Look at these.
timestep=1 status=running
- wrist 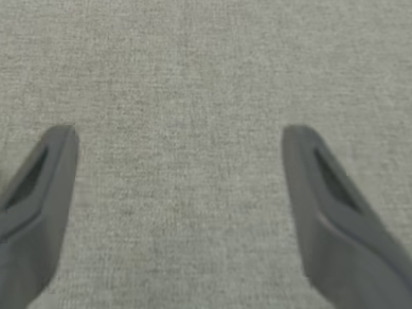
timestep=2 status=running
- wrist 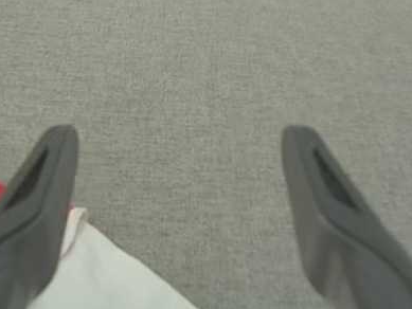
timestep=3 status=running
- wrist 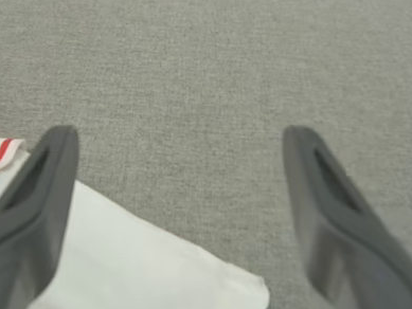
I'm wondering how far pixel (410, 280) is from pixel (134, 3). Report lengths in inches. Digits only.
11.8
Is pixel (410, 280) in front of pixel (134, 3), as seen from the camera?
yes
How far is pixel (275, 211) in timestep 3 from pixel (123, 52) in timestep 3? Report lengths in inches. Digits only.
5.2
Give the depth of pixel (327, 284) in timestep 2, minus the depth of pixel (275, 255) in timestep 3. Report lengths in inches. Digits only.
-5.1
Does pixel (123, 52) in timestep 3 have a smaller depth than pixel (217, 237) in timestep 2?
no
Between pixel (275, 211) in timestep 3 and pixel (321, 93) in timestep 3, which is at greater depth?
pixel (321, 93) in timestep 3
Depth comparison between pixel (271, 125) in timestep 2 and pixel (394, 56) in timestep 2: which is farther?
pixel (394, 56) in timestep 2
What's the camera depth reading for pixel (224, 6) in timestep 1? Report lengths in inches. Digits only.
9.8
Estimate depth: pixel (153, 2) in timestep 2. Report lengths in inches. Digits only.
12.2
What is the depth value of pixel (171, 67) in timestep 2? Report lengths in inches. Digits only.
10.6
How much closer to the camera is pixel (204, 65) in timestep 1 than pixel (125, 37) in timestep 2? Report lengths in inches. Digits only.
2.3
